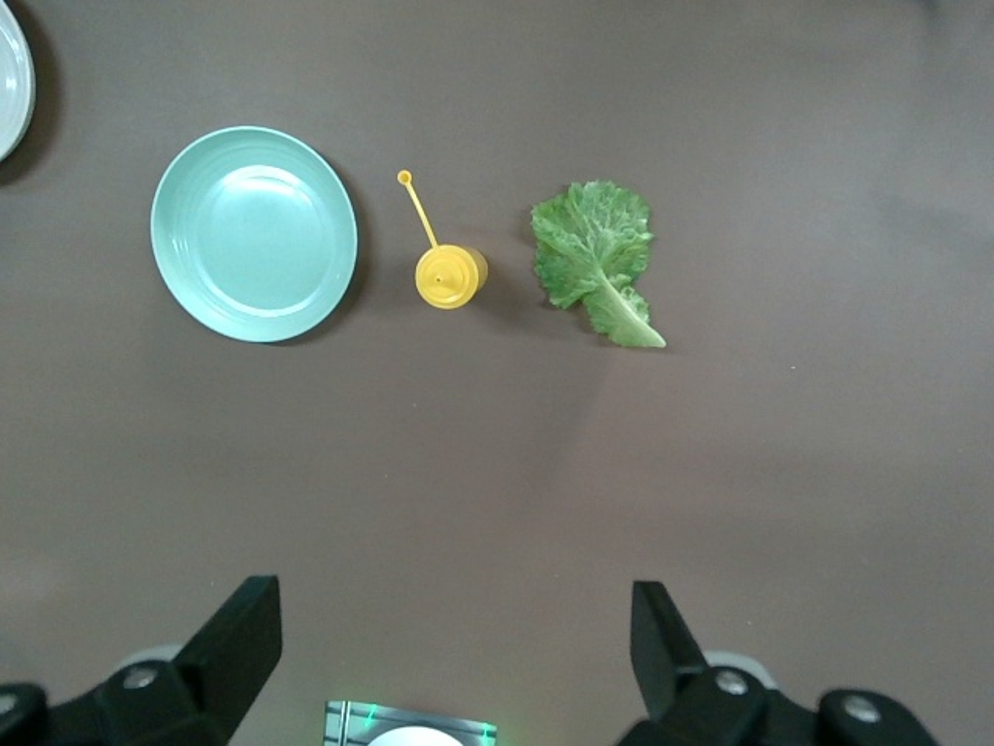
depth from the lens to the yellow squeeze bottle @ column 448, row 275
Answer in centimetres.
Close to 43.8 centimetres.

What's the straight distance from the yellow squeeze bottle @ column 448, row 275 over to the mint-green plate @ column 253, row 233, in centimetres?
25.5 centimetres or so.

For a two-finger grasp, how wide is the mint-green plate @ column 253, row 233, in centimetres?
I'd estimate 20.0 centimetres.

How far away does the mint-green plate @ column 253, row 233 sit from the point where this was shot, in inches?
Its depth is about 22.8 inches.

